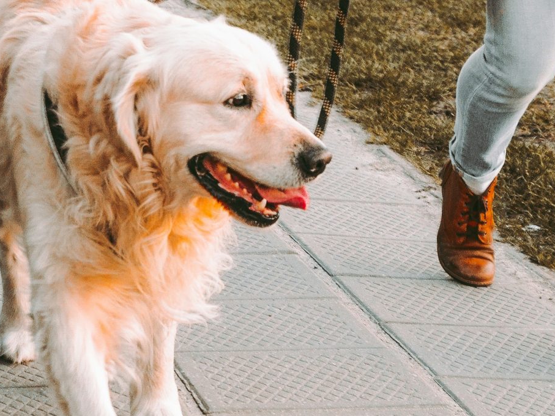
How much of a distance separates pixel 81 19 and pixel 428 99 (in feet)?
12.2

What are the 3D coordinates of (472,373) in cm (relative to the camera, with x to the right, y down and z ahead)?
(58, 49, 343)

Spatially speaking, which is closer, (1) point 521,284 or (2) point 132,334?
(2) point 132,334

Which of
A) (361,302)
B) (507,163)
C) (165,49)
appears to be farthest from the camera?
(507,163)

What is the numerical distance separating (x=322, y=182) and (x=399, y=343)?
1.43 meters

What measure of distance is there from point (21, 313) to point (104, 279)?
0.69 m

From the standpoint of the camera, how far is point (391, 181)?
4.99 m

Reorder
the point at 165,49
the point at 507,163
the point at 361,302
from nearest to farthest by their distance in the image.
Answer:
the point at 165,49
the point at 361,302
the point at 507,163

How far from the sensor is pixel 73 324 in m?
2.57

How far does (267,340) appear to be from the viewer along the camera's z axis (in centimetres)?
351

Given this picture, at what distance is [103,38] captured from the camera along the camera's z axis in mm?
2476

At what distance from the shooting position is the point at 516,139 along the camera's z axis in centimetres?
556

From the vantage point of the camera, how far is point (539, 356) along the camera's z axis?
11.8 ft

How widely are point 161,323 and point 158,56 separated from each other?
2.60 ft

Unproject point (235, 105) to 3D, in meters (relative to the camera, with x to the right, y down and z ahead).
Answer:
(-0.09, -0.22, 2.41)

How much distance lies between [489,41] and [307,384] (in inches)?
48.0

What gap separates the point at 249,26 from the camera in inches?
265

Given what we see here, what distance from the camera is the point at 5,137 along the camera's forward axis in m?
2.78

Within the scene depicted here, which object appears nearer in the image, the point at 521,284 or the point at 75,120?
the point at 75,120

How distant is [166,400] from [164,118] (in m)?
0.88

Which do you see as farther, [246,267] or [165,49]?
[246,267]

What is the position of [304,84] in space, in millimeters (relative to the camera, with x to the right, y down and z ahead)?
(141, -655, 6063)

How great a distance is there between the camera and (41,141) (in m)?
2.53
